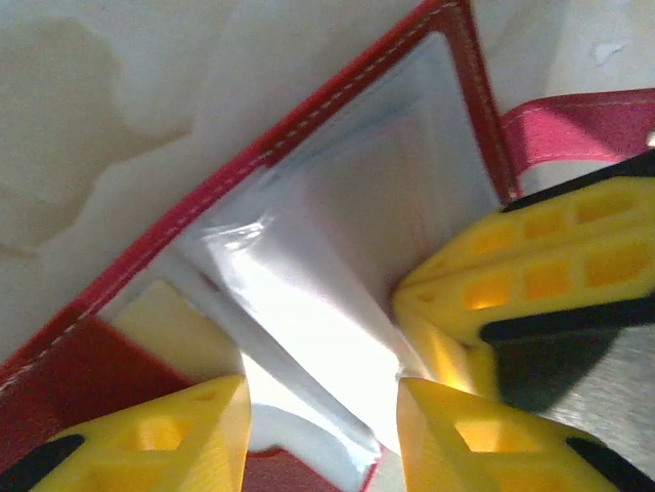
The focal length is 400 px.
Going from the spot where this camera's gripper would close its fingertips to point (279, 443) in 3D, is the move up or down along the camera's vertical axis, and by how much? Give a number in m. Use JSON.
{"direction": "down", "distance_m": 0.017}

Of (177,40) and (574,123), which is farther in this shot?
(574,123)

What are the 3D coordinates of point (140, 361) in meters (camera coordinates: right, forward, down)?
(-0.038, 0.083, 0.023)

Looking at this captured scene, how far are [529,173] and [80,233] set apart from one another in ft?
0.416

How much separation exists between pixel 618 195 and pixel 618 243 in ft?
0.056

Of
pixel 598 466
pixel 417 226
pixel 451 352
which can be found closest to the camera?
pixel 598 466

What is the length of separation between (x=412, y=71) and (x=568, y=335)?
67 mm

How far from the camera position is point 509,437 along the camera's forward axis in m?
0.070

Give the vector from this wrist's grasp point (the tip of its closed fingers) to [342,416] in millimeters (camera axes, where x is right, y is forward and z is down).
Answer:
(5, 20, 13)

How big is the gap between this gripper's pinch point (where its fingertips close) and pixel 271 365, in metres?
0.015

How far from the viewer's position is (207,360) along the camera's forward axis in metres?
0.091

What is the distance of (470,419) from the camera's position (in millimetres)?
70

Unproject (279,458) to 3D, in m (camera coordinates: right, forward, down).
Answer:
(-0.011, 0.108, 0.056)

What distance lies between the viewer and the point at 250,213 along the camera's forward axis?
0.283ft

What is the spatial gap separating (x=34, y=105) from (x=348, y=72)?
0.059 m

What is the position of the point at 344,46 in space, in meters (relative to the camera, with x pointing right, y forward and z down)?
(0.005, 0.085, -0.043)

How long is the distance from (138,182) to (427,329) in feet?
0.216

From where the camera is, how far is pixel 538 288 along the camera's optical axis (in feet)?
0.249

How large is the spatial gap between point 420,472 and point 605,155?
0.359 feet

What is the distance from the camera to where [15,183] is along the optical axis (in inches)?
2.53

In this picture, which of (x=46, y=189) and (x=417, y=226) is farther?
(x=417, y=226)

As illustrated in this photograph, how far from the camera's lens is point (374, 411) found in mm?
120

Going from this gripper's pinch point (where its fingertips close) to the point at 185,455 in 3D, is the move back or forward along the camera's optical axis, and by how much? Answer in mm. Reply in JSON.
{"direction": "back", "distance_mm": 35}

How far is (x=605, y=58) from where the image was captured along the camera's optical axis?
0.132 metres

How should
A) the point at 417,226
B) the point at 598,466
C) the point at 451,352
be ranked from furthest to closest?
the point at 417,226
the point at 451,352
the point at 598,466

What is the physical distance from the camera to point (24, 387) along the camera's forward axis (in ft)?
0.242
